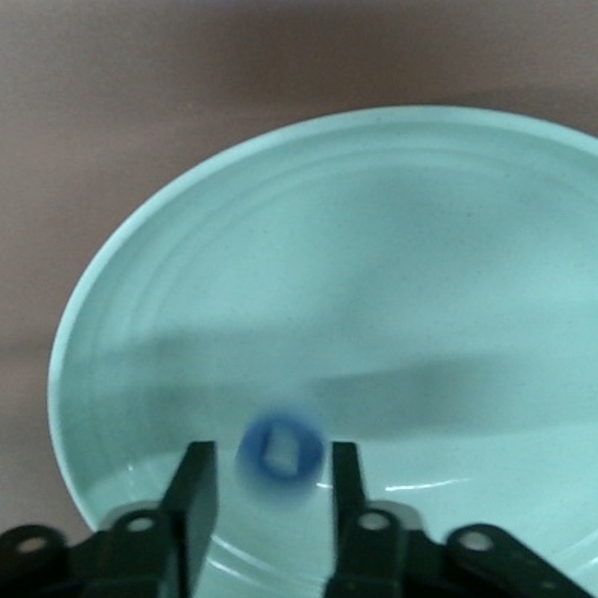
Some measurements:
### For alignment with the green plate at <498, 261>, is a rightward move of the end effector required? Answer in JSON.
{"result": true}

